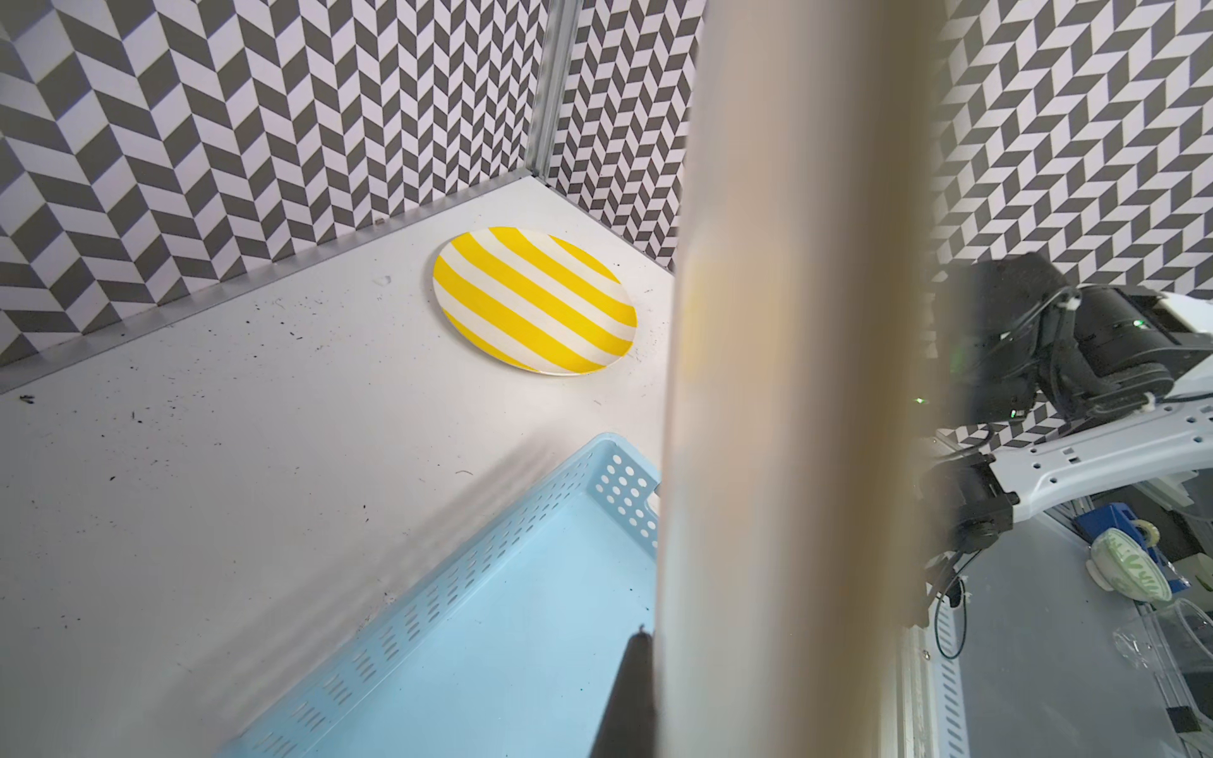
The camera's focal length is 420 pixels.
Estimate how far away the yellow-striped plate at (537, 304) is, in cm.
53.1
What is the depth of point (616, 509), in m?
0.413
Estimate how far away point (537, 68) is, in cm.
65.5
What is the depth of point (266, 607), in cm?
29.0
